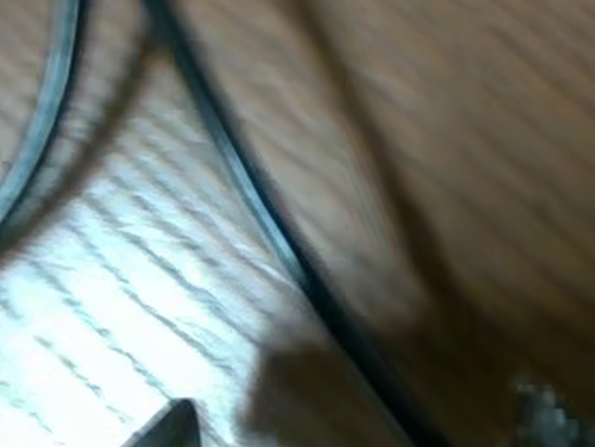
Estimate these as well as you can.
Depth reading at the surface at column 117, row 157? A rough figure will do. 11 cm.
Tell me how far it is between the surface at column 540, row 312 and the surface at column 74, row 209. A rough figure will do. roughly 7 cm
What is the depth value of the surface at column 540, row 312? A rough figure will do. Its depth is about 10 cm.
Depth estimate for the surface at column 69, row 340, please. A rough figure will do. It's roughly 11 cm from the lens.
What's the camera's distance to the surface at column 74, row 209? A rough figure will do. 11 cm from the camera.
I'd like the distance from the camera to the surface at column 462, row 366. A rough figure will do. Roughly 10 cm.
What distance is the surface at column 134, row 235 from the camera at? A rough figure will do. 11 cm or so.
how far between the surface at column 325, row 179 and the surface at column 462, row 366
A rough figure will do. I get 3 cm.
